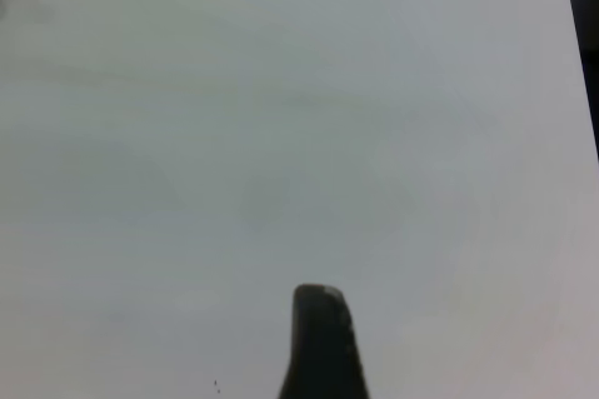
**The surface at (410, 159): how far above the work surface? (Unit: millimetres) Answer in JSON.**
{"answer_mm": 0}

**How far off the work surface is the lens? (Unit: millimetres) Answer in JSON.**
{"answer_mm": 463}

